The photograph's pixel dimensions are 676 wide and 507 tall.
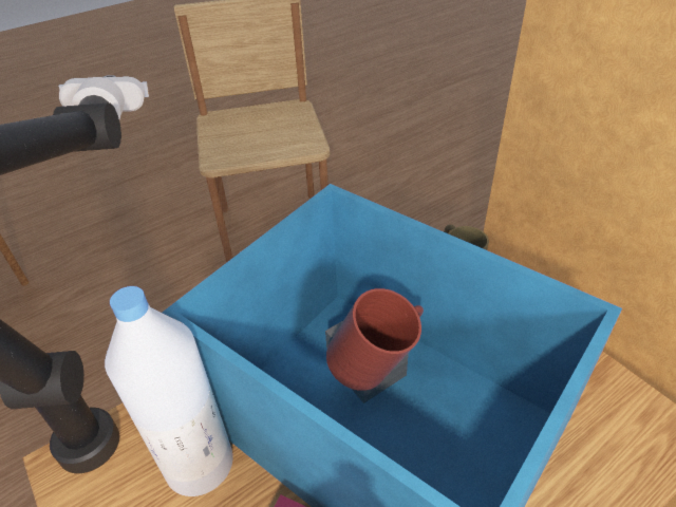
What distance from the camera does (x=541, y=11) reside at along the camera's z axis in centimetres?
83.0

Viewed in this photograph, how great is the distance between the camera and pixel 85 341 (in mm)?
1850

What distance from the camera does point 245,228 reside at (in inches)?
89.18

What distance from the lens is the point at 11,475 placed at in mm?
1507

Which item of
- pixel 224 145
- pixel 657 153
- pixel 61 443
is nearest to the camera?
pixel 61 443

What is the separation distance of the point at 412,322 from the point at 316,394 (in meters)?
0.20

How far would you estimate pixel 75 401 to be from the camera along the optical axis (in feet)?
2.05

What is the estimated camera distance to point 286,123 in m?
1.98

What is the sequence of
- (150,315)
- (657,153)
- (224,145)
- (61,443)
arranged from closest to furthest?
(150,315), (61,443), (657,153), (224,145)

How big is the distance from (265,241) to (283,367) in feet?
0.72

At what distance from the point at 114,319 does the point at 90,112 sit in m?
1.37

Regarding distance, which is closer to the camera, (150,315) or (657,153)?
(150,315)

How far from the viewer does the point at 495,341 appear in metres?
0.72

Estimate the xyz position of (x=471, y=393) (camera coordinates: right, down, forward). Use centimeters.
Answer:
(18.7, 19.6, 76.0)

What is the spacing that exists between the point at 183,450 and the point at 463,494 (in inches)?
13.20

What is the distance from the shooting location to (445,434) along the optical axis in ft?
2.35

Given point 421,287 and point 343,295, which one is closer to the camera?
point 421,287

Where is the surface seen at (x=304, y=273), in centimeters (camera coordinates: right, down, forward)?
(-4.8, 2.8, 79.0)

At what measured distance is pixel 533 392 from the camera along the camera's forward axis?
28.72 inches

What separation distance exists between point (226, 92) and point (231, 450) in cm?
158.5

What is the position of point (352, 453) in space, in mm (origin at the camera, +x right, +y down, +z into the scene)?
(13, 178, 483)

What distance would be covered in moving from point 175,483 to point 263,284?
0.26 metres
